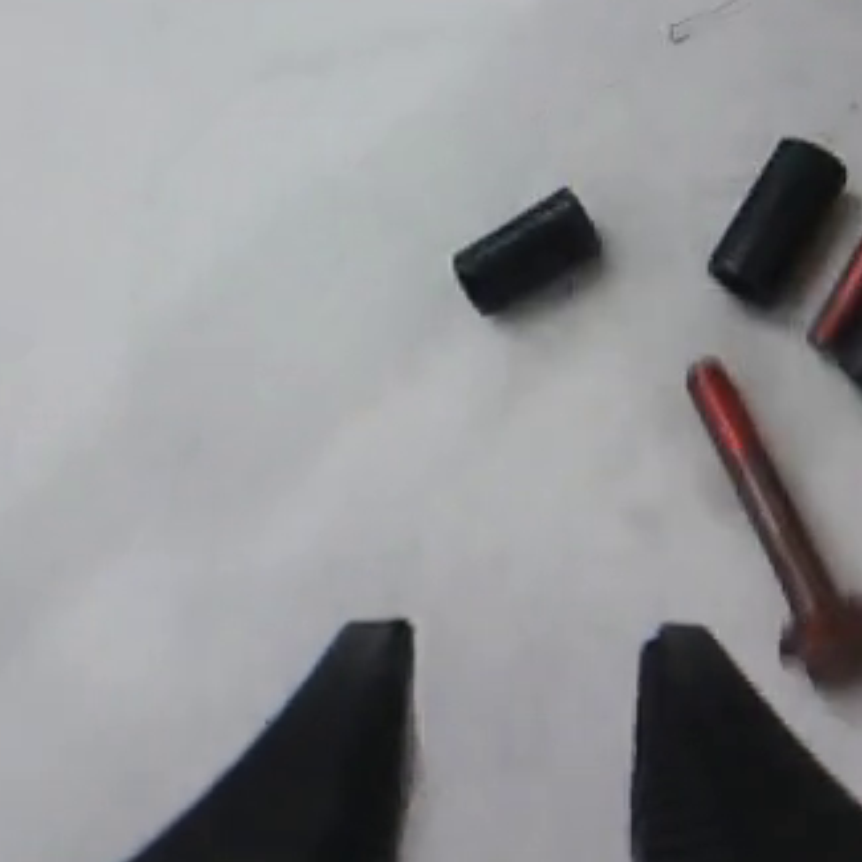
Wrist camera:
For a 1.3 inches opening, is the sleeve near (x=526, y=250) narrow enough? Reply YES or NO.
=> YES.
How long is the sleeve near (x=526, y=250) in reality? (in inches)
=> Roughly 1.4 inches.
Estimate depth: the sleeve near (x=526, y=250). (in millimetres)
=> Roughly 316 millimetres.
